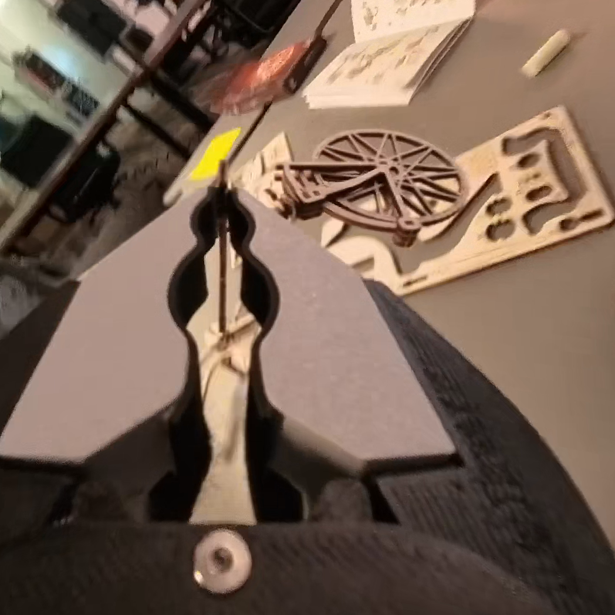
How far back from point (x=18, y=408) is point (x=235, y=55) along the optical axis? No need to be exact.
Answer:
3796mm
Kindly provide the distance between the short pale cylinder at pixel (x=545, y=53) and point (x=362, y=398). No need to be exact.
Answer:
307mm
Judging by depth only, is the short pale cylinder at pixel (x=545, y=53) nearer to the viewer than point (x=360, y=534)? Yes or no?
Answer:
no
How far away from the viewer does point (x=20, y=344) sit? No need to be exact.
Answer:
76mm
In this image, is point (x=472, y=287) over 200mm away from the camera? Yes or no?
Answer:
yes
